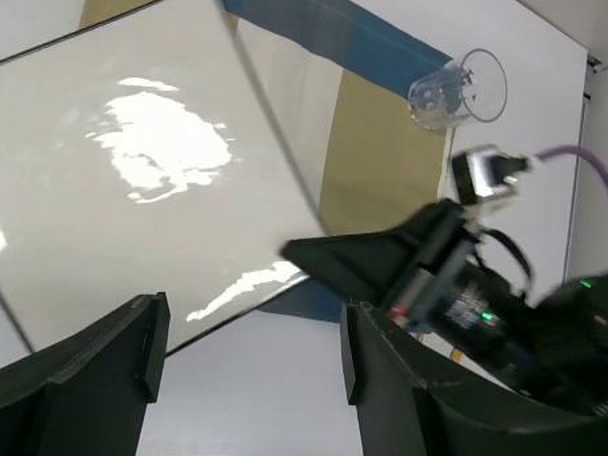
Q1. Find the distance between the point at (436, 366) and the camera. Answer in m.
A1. 0.094 meters.

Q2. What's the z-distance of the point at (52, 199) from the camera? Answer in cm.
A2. 30.2 centimeters.

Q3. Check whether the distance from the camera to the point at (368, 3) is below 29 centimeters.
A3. No.

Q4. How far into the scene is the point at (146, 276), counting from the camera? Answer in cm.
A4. 33.4 centimeters.

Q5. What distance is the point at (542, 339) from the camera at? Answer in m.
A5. 0.338 meters.

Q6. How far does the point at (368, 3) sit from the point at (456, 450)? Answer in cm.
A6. 64.6 centimeters.

